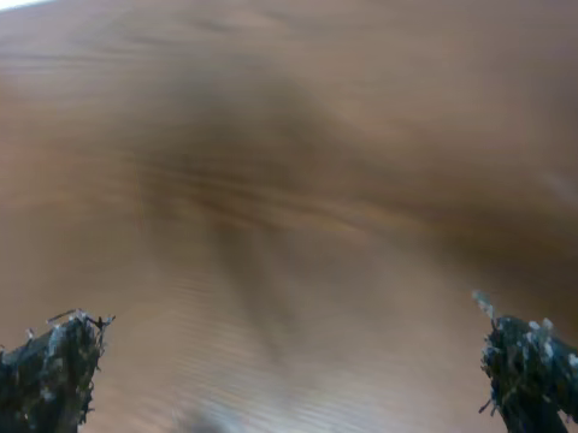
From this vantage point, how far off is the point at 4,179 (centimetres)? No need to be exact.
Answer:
47 cm
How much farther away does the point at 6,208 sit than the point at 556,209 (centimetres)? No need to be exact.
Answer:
20 cm
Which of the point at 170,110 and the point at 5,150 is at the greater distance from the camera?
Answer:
The point at 5,150
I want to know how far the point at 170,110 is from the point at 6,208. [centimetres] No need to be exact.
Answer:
23 cm
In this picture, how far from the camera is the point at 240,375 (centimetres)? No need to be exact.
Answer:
28 cm
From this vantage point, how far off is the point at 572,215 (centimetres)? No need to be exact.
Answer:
24 cm
